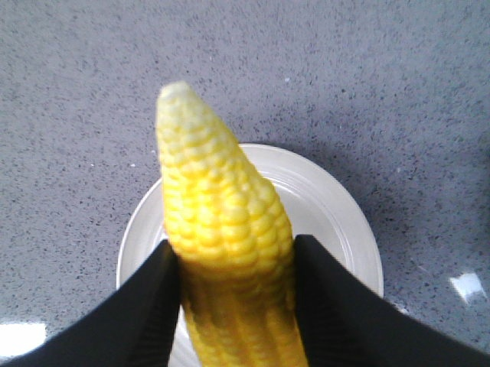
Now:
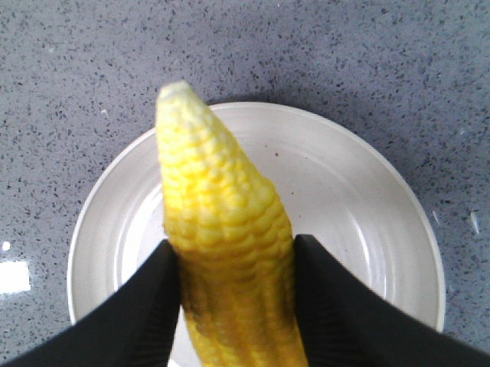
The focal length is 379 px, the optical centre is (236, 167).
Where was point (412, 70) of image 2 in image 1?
[362, 128]
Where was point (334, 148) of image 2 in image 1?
[307, 176]
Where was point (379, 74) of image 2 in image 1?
[340, 130]
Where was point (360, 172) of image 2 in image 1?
[324, 192]
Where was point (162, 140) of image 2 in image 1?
moved
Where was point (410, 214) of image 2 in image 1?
[358, 221]
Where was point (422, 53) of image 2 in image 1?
[369, 117]
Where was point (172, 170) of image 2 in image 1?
moved
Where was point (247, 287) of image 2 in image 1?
moved
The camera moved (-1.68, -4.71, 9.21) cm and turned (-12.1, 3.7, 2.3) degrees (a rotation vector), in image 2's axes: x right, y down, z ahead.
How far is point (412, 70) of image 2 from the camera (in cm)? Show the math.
In image 1: (362, 128)
Lens distortion: small
Without the rotation = (362, 128) rotated by (12.1, -3.7, -2.3) degrees = (337, 41)
Disparity in x = 337 - 412 = -75 px
Pixels from centre = 337 - 236 = 101 px
Depth = (focal length * move right - pixels from centre * move ahead) / disparity = (379 * (-1.68) - 101 * 9.21) / (-75) = (-636.72 - 930.21) / (-75) = -1566.93 / (-75) = 20.9 cm
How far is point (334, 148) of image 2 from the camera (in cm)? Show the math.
In image 1: (307, 176)
Lens distortion: small
Without the rotation = (307, 176) rotated by (12.1, -3.7, -2.3) degrees = (282, 93)
Disparity in y = 93 - 148 = -55 px
Pixels from centre = 93 - 167 = -74 px
Depth = (focal length * move down - pixels from centre * move ahead) / disparity = (379 * (-4.71) - (-74) * 9.21) / (-55) = (-1785.09 - (-681.54)) / (-55) = -1103.55 / (-55) = 20.1 cm
